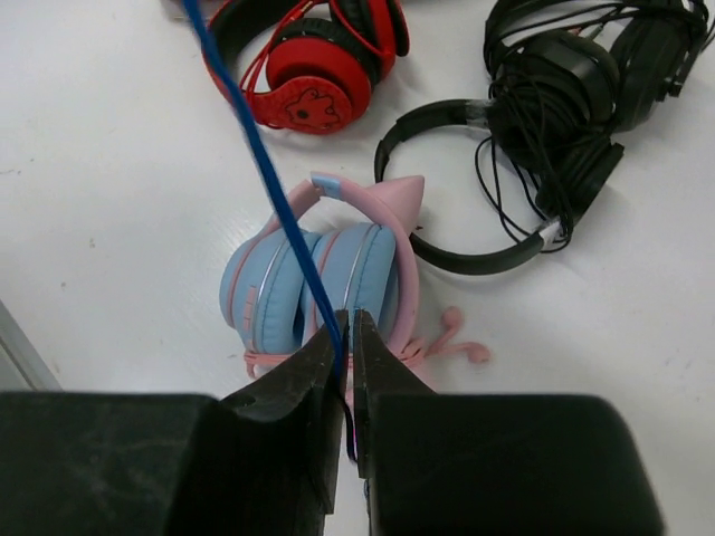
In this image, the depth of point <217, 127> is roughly 0.402 metres.
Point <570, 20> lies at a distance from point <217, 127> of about 0.349 metres.
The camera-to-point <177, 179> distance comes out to 0.386 metres.
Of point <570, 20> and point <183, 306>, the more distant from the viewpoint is point <570, 20>.
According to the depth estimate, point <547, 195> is 0.310 metres from the camera.
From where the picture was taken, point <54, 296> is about 0.355 metres away.
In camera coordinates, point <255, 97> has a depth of 0.346 metres.
